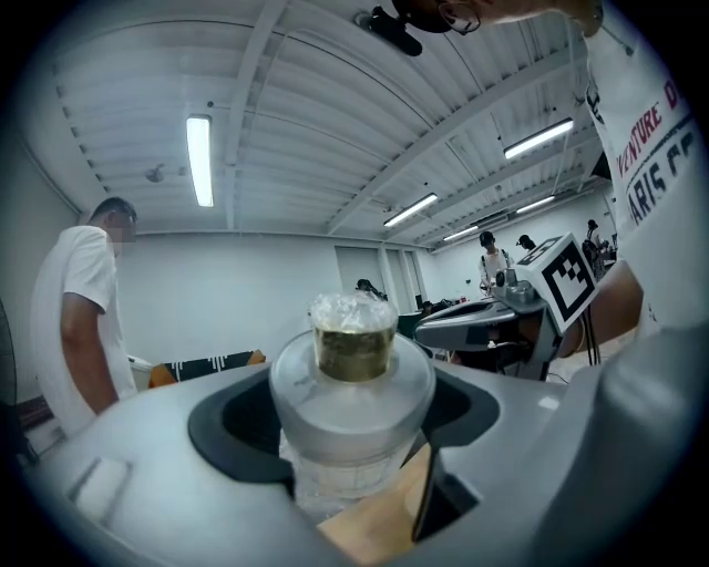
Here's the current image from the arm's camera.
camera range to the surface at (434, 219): 4.2 metres
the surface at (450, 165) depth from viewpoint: 2.2 metres
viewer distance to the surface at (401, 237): 5.2 metres
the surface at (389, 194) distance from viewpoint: 2.9 metres
